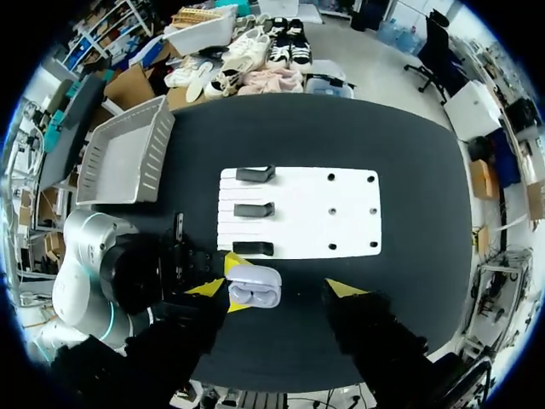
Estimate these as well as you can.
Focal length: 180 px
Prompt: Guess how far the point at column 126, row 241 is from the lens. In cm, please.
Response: 14

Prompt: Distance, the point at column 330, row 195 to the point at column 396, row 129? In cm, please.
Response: 25

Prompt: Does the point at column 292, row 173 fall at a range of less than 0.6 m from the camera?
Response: yes

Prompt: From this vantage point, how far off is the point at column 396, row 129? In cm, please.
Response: 32

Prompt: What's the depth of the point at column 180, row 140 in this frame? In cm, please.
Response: 34

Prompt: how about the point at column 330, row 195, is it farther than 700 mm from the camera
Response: no

